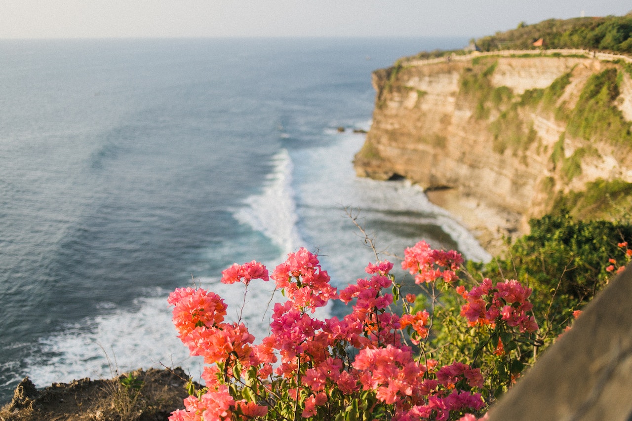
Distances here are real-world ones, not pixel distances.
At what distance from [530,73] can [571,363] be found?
31.5 m

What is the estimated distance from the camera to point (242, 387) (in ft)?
12.1

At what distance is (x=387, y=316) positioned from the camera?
13.4 feet

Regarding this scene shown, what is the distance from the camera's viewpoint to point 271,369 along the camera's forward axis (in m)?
3.91

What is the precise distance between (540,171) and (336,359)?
1039 inches

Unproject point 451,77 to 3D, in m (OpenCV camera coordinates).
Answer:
(10.80, -10.63, 33.88)

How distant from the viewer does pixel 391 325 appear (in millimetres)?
4059

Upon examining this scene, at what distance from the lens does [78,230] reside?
25406 mm

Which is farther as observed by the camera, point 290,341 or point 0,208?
point 0,208

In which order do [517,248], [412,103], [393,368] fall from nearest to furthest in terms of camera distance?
[393,368]
[517,248]
[412,103]

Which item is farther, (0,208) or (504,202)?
(504,202)

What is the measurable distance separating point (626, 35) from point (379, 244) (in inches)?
749

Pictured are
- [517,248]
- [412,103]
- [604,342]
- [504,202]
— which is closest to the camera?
[604,342]

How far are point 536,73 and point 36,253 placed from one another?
102 feet

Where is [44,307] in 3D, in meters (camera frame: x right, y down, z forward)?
(-11.92, 4.27, 18.64)

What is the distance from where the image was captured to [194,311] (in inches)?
127

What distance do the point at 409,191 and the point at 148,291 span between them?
22.3 m

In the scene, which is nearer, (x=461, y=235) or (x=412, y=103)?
(x=461, y=235)

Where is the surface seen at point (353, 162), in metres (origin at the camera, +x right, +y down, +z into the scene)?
(3.60, -4.57, 40.56)

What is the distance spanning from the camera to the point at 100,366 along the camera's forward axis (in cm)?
1555

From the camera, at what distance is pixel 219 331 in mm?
3074

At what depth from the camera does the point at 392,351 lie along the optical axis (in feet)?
9.64

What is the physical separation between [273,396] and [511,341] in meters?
2.40
